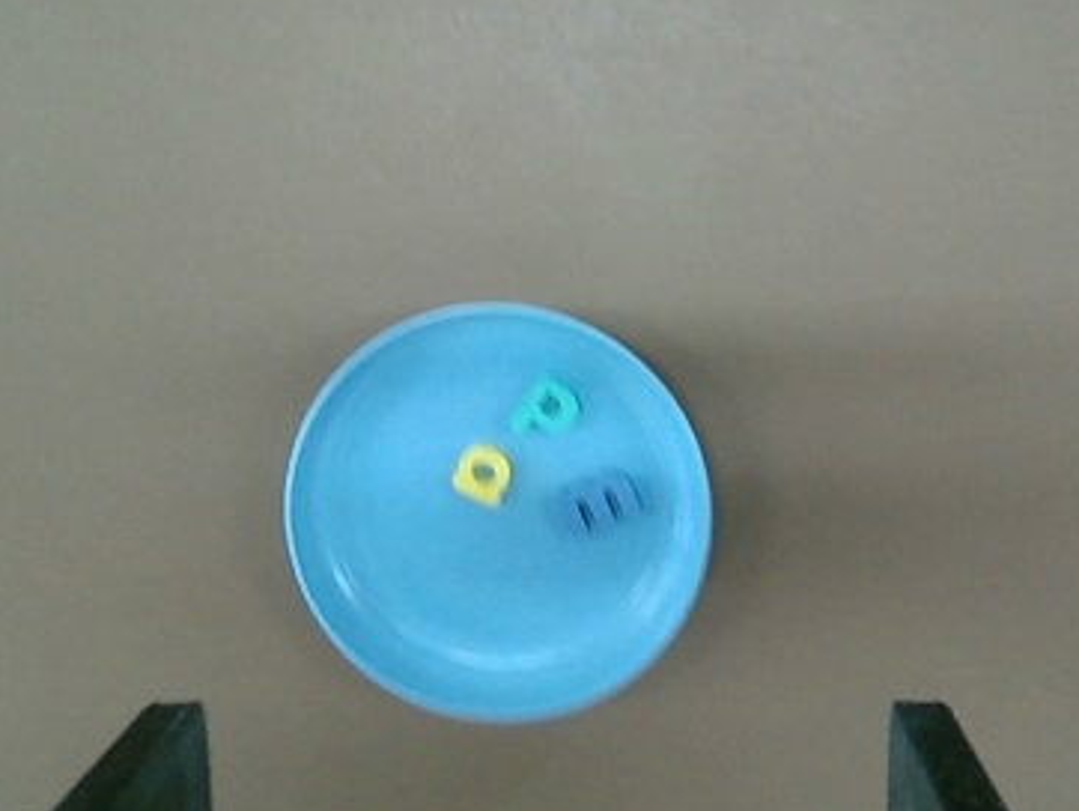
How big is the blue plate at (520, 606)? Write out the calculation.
Physical span ≈ 19.7 cm
Edge pixels: (287, 512), (710, 512)
Span in the image = 710 - 287 = 423 px
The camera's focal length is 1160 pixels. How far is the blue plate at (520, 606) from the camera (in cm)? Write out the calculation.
Distance from the camera = focal length × physical span / span in the image = 1160 × 19.7 / 423 = 54.0 cm
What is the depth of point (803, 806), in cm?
57.6
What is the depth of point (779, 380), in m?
0.553
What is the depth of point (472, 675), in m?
0.555
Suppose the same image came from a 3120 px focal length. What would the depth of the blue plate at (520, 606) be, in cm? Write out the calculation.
Distance from the camera = focal length × physical span / span in the image = 3120 × 19.7 / 423 = 145.3 cm
